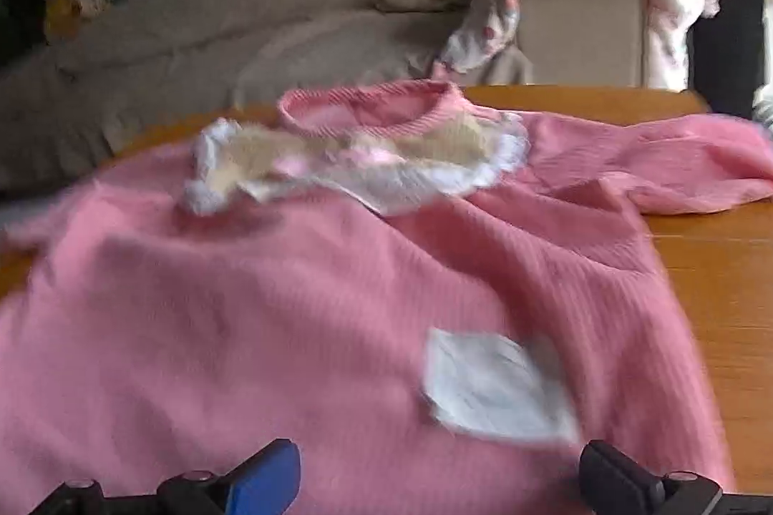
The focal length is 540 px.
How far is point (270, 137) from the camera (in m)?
0.36
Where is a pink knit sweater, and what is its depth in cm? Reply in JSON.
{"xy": [260, 295], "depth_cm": 20.0}
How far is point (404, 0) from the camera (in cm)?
124.9
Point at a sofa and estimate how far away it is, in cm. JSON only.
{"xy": [303, 31], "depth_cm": 120.5}
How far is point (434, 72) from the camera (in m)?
0.90
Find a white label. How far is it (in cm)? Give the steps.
Position in the image: (497, 388)
Endpoints: (422, 382), (567, 392)
Size in pixels = sqrt((567 - 422)^2 + (392 - 382)^2) = 145 px
True size ≈ 5.0 cm
Depth = focal length * true size / size in pixels = 540 * 5.0 / 145 = 18.6 cm
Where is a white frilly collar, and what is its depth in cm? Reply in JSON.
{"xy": [361, 159], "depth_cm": 31.2}
